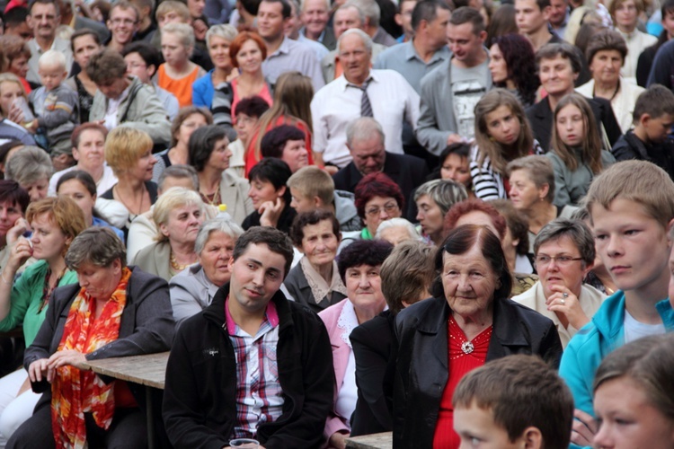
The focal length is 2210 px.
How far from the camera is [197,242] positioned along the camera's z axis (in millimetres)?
13102

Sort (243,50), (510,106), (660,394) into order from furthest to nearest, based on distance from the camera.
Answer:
1. (243,50)
2. (510,106)
3. (660,394)

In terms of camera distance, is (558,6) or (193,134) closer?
(193,134)

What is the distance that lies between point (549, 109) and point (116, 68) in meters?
4.49

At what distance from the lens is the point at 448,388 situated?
27.4 ft

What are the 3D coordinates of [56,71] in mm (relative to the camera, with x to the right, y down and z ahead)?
(-2712, -1480, 21359)

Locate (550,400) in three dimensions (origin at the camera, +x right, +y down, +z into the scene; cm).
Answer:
(55, 45, 571)

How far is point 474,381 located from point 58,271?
8286mm

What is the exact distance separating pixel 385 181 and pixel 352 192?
211 cm

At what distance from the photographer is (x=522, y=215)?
1350cm

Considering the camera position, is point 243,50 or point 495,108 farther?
point 243,50

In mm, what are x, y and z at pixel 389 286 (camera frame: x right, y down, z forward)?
(245, 291, 10320)

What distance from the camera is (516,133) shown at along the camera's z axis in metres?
15.8

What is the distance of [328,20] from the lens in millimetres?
25125

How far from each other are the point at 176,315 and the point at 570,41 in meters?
10.5

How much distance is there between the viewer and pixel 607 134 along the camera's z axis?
17266 millimetres

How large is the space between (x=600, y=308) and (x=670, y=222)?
371 mm

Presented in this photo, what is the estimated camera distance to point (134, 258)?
1465cm

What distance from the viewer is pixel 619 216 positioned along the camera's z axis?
20.9ft

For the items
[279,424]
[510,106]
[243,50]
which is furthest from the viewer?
[243,50]

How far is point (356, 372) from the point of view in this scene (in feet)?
33.5

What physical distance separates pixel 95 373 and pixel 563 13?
12110 millimetres

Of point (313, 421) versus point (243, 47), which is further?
point (243, 47)
